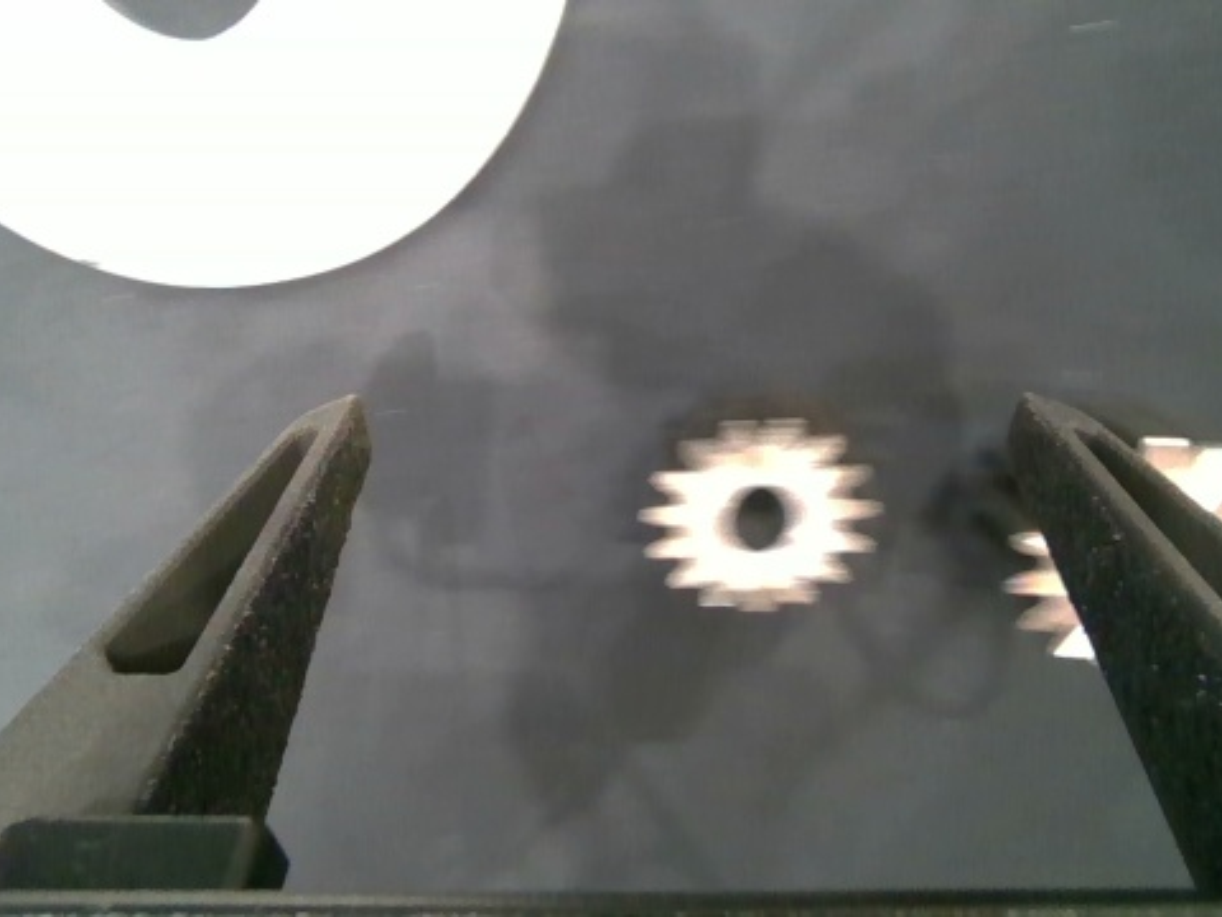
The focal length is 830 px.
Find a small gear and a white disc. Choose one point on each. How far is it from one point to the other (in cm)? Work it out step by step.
Small gear: at (767, 457), depth ≈ 15.6 cm
White disc: at (225, 161), depth ≈ 15.7 cm
Difference in the image plane ≈ 11.8 cm
Depth difference = 15.7 - 15.6 = 0.1 cm
Straight-line distance = √(difference in the image plane² + depth difference²) = √(11.8² + 0.1²) = 11.8 cm
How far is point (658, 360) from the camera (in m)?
0.174
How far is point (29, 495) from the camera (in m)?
0.190
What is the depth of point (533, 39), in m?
0.148
